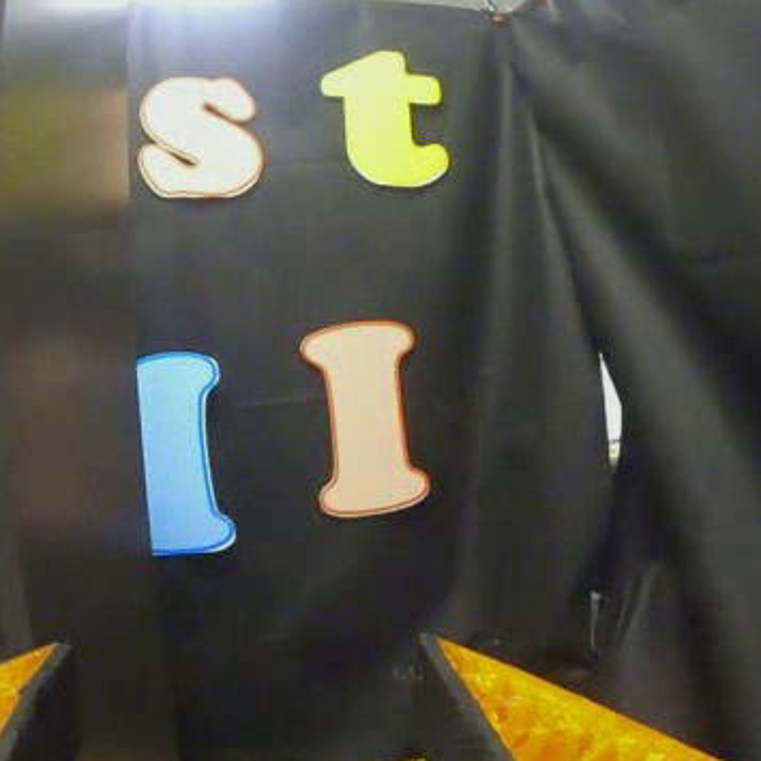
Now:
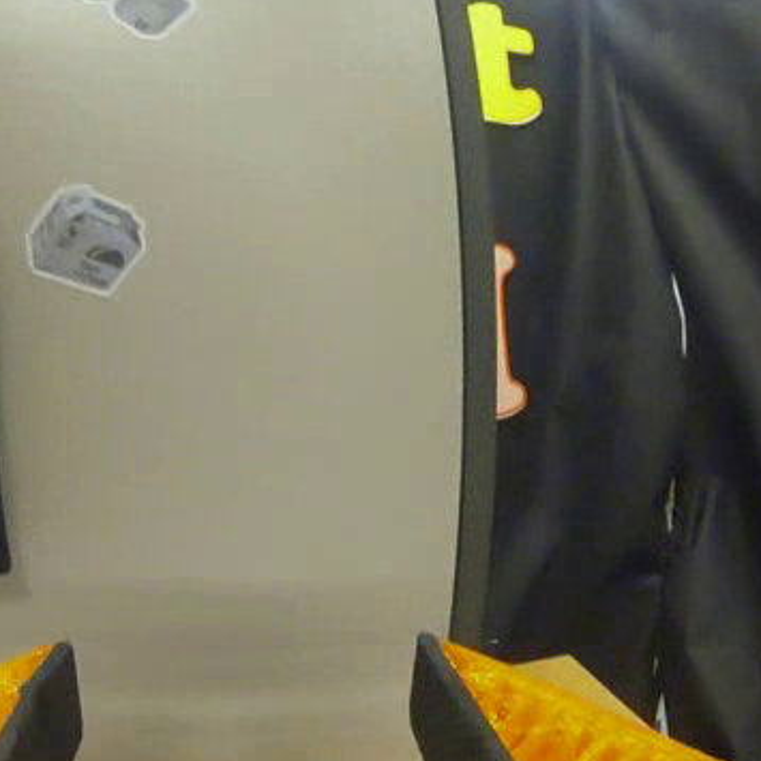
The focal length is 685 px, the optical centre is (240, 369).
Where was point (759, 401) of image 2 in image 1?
[688, 492]
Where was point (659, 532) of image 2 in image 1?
[582, 627]
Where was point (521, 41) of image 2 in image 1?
[426, 91]
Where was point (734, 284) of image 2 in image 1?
[659, 353]
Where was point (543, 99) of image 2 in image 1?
[450, 154]
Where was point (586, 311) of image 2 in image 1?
[502, 394]
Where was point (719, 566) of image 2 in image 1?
[649, 675]
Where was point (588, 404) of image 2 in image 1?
[506, 491]
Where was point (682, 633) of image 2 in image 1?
hidden
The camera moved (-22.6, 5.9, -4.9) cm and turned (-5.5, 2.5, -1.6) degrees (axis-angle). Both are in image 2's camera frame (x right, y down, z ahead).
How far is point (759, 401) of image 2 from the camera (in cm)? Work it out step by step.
Same point in image 1: (688, 492)
Lens distortion: too large to triangulate
Depth by eye ≈ 73.7 cm
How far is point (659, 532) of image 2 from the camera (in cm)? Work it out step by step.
Same point in image 1: (582, 627)
Lens distortion: too large to triangulate
Depth by eye ≈ 90.3 cm
